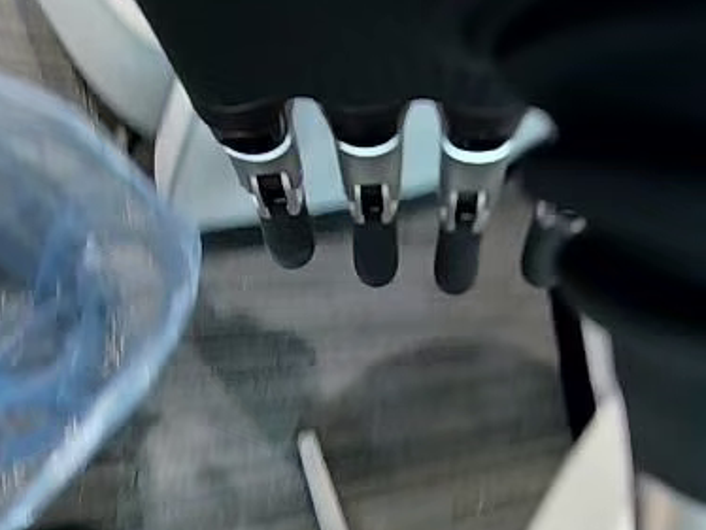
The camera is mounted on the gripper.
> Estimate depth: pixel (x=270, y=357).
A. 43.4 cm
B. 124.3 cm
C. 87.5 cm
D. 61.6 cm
D
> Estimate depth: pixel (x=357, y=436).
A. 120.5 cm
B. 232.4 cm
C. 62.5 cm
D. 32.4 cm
C
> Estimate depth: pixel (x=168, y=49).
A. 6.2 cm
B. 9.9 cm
B
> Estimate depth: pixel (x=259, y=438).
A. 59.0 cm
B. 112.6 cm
A
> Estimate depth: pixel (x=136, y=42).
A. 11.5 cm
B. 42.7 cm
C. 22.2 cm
B
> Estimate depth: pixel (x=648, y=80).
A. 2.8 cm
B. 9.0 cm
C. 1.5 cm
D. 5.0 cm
D
